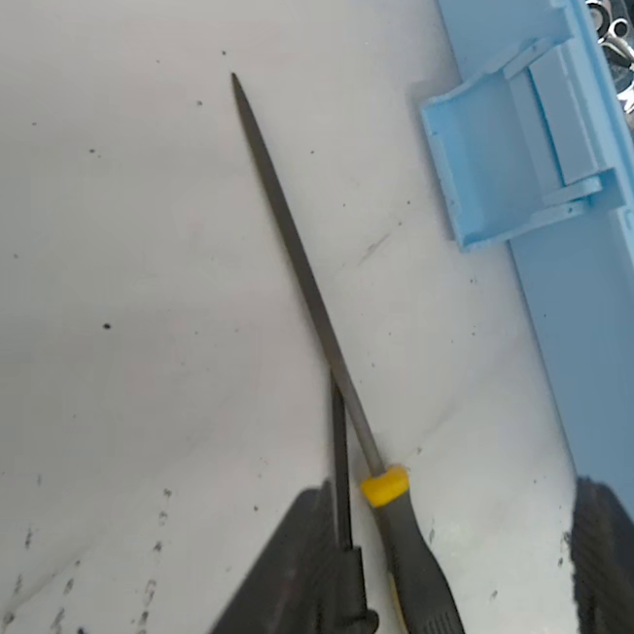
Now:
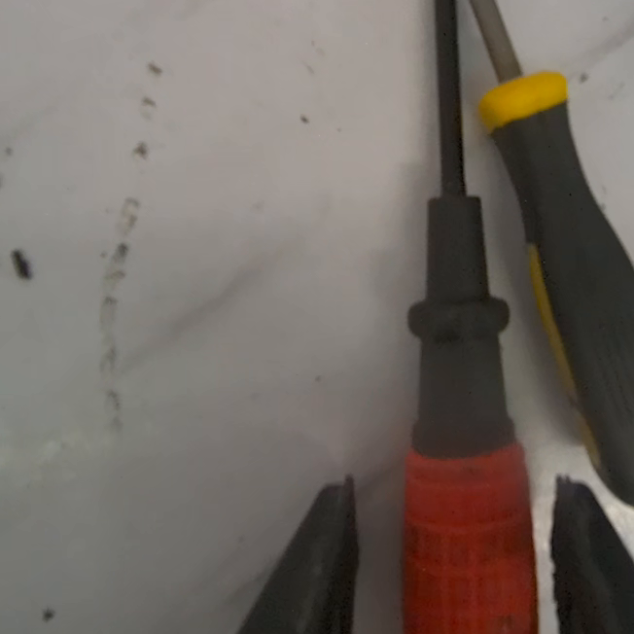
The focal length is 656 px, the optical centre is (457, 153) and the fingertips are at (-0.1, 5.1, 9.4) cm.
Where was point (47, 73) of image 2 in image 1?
[102, 507]
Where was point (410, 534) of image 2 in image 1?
out of view
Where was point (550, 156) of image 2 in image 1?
[401, 522]
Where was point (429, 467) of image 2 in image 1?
out of view
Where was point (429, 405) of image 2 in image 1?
out of view
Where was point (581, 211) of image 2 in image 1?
[419, 554]
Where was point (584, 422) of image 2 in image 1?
out of view
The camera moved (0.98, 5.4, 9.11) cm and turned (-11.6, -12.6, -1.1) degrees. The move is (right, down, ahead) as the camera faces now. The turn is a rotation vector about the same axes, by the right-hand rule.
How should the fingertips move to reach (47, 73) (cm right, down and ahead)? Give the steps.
Same point in image 1: (102, 507)
Lens distortion: small, but non-square pixels can throw off triangulation
Depth by eye: about 9.3 cm
Right of the camera = (x - centre x) * depth / focal length = (47 - 457) * 9.3 / 656 = -5.8 cm
Down from the camera = (y - centre y) * depth / focal length = (73 - 153) * 9.3 / 656 = -1.1 cm
From the fingertips = (right, down, depth) - fingertips = (-5.8, -1.1, 9.3) - (-0.1, 5.1, 9.4) = (-5.7, -6.2, -0.1) cm
Is that point where the fingertips would close? no
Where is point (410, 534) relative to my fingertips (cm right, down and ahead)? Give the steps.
Same point in image 1: out of view, so can't triangulate
Depth by eye: about 9.0 cm
Right of the camera: about -0.7 cm
Down from the camera: about 4.9 cm
From the fingertips = (right, down, depth) - fingertips = (-0.7, 4.9, 9.0) - (-0.1, 5.1, 9.4) = (-0.6, -0.2, -0.4) cm
Is that point where the fingertips would close? yes
